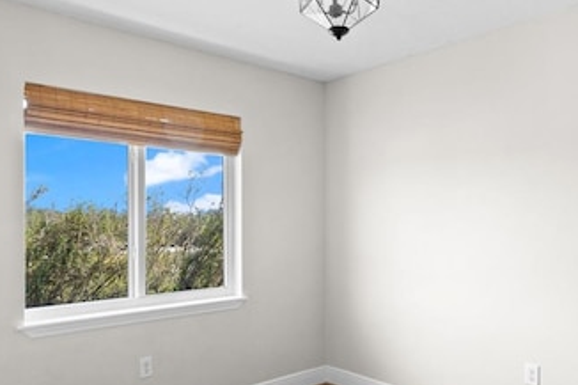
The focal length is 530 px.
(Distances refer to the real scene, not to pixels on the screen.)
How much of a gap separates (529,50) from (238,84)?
5.77 feet

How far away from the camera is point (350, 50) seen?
3287 mm

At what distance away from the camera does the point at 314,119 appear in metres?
3.92

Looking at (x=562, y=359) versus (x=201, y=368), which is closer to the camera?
(x=562, y=359)

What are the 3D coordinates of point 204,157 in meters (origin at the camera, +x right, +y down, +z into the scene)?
(-0.54, -0.22, 3.47)

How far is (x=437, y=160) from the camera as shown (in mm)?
3217

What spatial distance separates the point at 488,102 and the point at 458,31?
430 millimetres

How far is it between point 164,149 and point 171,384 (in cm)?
140

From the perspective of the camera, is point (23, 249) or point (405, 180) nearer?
point (23, 249)

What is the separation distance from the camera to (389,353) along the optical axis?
3.45 meters

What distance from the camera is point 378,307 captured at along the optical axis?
353 centimetres

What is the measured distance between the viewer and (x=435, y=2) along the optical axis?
2.60m

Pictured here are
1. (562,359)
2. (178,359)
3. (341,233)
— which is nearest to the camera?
(562,359)

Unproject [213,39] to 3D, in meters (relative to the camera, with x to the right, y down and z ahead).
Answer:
(-0.43, -0.88, 3.14)

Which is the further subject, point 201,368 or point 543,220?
point 201,368

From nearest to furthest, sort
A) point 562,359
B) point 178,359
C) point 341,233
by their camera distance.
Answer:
point 562,359
point 178,359
point 341,233

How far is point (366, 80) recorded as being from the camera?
3.69 meters

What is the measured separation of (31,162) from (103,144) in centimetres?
40

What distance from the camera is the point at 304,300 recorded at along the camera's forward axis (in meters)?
3.80

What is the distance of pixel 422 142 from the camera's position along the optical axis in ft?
10.8

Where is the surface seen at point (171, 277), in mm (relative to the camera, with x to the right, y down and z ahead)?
(-722, 531, 3269)

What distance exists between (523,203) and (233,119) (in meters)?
1.82

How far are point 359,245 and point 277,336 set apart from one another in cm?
85
